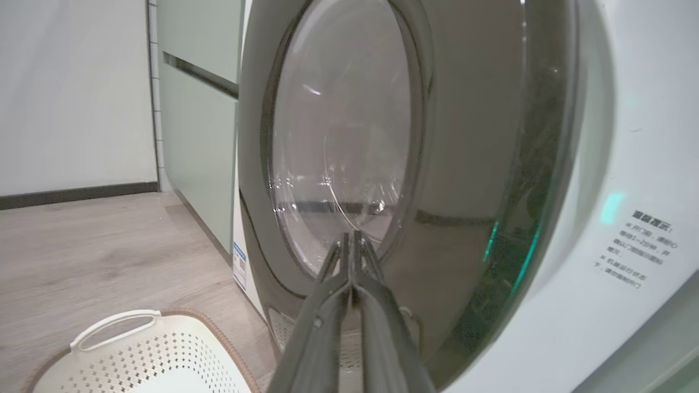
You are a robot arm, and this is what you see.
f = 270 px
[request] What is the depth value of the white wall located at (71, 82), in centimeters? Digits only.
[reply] 72.0
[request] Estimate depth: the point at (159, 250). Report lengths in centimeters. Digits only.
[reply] 76.6
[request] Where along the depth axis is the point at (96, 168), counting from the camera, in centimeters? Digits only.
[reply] 86.6
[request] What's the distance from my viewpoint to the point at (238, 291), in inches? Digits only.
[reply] 27.6
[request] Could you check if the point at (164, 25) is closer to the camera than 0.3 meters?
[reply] no
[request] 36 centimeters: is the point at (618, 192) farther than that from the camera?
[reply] no
